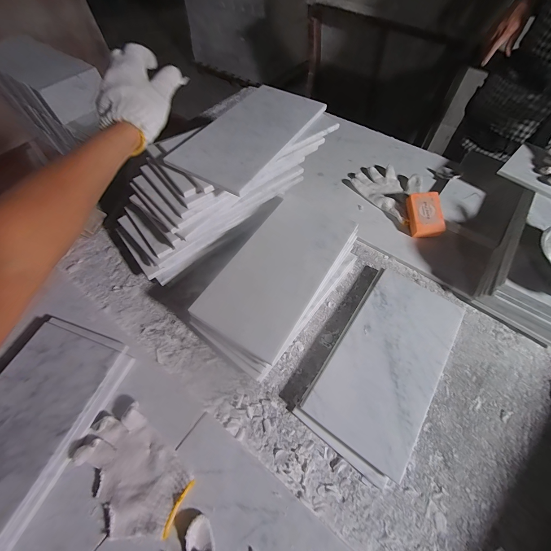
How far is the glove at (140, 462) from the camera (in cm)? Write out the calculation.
Edges: (104, 411), (165, 537)
Actual span ≈ 18.3 cm
Apparent span = √((165 − 104)² + (537 − 411)²) = 140 px
Focal length ≈ 260 px
Distance = focal length × actual span / apparent span = 260 × 18.3 / 140 = 34.0 cm
